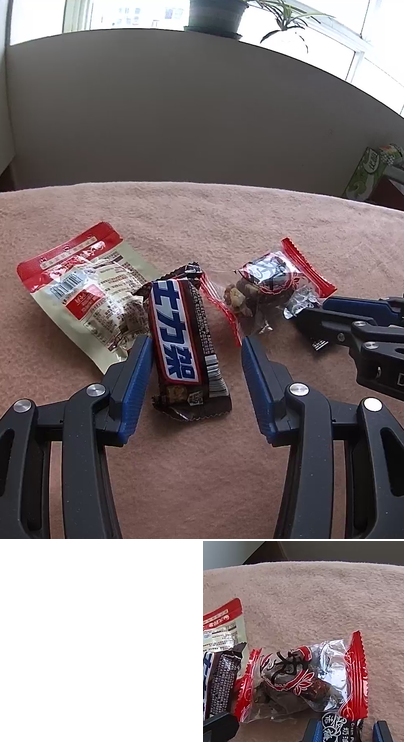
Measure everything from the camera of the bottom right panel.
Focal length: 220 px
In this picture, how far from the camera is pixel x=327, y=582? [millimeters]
Roughly 204 mm

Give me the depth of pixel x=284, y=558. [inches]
Roughly 31.1 in

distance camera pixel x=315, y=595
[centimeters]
Roughly 19.7 cm

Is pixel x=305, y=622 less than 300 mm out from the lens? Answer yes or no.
Yes

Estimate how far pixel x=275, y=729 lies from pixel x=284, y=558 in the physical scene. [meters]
Roughly 0.754 m

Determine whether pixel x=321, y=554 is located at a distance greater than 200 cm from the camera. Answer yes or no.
No

